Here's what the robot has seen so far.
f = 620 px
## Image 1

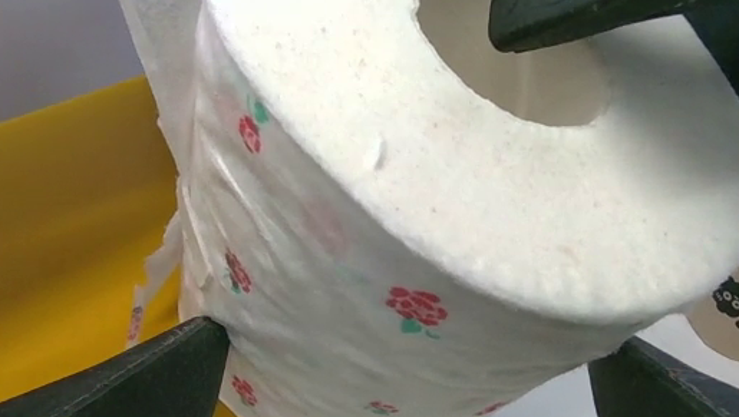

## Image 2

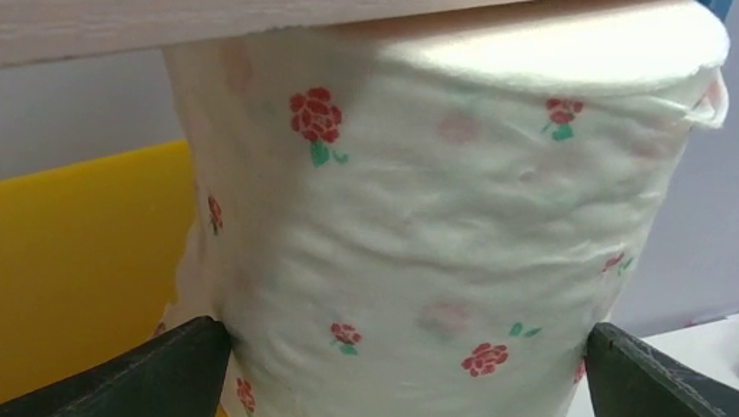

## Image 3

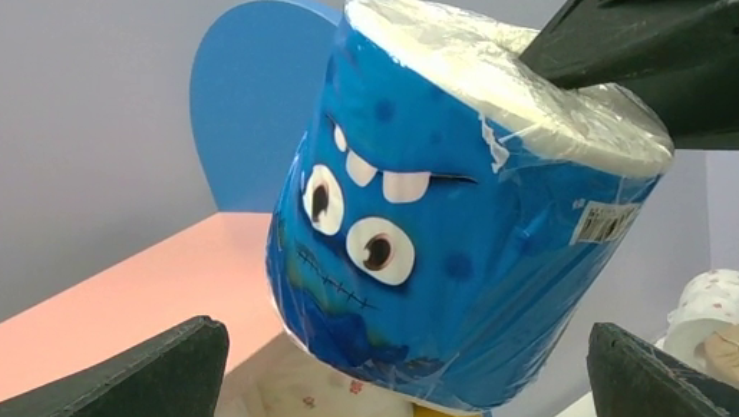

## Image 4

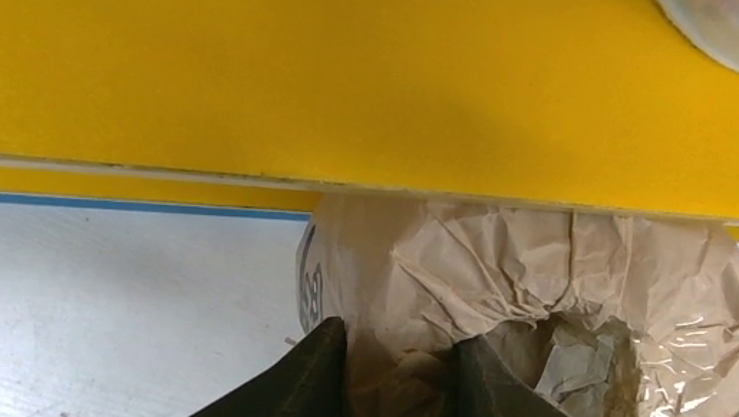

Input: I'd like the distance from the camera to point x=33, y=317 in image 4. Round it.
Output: Roughly 13 in.
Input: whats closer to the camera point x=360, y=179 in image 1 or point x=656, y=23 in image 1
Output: Point x=360, y=179 in image 1.
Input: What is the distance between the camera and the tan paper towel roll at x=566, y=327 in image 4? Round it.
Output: Roughly 6 in.
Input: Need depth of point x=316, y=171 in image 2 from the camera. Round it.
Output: Roughly 4 in.
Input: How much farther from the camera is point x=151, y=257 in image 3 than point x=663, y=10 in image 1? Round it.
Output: 12 in.
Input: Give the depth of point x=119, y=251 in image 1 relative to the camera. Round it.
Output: Roughly 9 in.
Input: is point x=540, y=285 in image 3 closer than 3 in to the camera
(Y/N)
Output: N.
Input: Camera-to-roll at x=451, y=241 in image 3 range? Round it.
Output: Roughly 7 in.
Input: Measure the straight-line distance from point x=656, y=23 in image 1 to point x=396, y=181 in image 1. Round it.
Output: Roughly 3 in.
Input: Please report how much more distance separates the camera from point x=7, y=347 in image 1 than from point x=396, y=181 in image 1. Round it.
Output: Roughly 4 in.
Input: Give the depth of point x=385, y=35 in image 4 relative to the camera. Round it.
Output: Roughly 4 in.
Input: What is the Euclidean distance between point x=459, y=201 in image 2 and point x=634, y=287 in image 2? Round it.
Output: Roughly 21 in.
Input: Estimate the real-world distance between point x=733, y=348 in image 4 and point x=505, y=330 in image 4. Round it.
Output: Roughly 2 in.
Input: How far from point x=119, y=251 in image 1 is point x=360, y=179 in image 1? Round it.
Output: Roughly 7 in.
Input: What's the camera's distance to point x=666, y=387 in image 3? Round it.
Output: Roughly 4 in.
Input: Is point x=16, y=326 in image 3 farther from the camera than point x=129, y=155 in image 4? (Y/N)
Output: Y.
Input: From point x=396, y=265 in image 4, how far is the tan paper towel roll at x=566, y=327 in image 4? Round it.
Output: Roughly 2 in.
